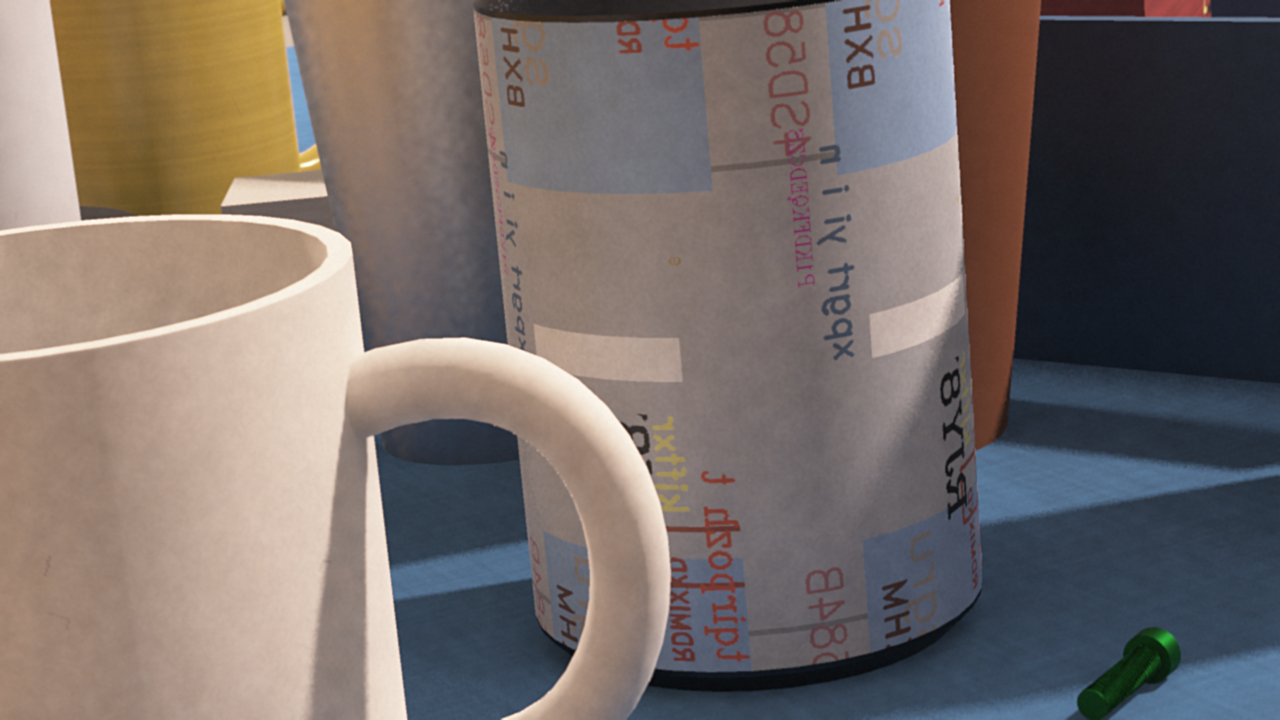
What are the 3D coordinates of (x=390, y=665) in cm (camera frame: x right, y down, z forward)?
(-3.2, 3.9, 33.6)

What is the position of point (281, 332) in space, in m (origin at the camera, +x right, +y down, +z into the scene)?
(-0.042, -0.003, 0.309)

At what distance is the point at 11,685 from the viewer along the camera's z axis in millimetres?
301

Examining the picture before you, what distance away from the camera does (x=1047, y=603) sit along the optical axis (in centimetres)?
43.6

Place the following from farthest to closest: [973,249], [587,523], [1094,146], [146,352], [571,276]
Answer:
1. [1094,146]
2. [973,249]
3. [571,276]
4. [587,523]
5. [146,352]

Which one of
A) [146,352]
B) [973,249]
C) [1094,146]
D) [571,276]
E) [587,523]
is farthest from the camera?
[1094,146]

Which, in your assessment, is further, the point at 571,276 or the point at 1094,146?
the point at 1094,146

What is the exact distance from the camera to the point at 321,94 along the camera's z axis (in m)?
0.527

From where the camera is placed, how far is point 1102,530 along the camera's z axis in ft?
1.536

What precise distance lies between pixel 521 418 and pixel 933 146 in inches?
4.23

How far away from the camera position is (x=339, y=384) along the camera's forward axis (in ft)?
1.052

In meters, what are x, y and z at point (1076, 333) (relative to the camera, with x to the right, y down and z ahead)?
(0.094, -0.006, 0.573)

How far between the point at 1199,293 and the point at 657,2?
8.25 inches

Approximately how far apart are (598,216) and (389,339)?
0.153m

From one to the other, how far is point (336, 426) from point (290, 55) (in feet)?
2.893

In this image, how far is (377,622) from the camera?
0.332 metres

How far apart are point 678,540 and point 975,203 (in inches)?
5.04

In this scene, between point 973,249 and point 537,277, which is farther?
point 973,249

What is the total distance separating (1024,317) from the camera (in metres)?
0.580

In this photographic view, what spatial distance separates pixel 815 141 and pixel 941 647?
0.088m

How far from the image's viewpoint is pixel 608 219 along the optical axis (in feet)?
1.285

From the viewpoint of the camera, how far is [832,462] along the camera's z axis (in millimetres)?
398

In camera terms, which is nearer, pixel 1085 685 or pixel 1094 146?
pixel 1085 685
